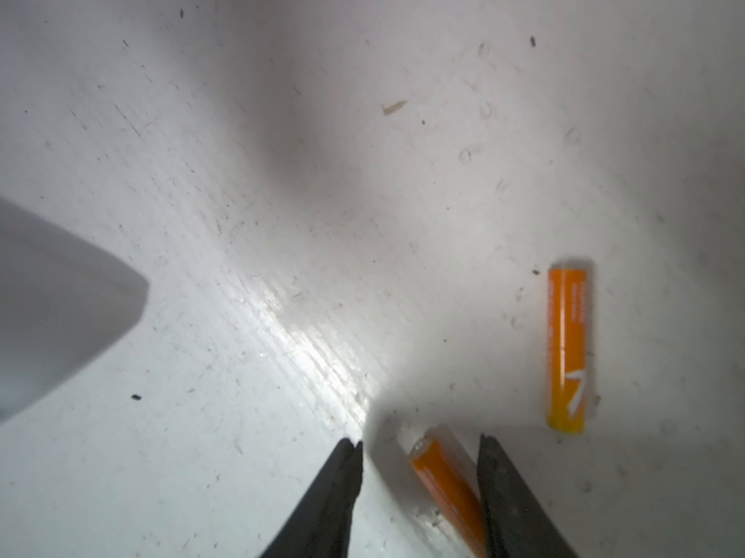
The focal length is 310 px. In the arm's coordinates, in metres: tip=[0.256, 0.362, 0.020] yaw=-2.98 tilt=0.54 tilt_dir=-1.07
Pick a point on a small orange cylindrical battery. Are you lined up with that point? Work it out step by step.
Small orange cylindrical battery: pixel (566, 405)
Spot straight below the gripper: (416, 447)
Offset right in the picture ≈ 0.043 m
Offset up in the picture ≈ 0.016 m
Picture right, in the arm's axes = (cos(yaw), sin(yaw)) = (cos(-2.98), sin(-2.98)) = (-0.987, -0.161)
Picture up, in the arm's axes = (-sin(yaw), cos(yaw)) = (0.161, -0.987)
Move = offset right × picture right + offset up × picture up = 0.043 × (-0.987, -0.161) + 0.016 × (0.161, -0.987) = (-0.040, -0.023) m
Target = tip + move = (0.256, 0.362) + (-0.040, -0.023) = (0.216, 0.339) m
Distance to move = √((-0.040)² + (-0.023)²) = 0.046 m
Lined up (within 0.02 m)? 0.046 ≥ 0.02, so no
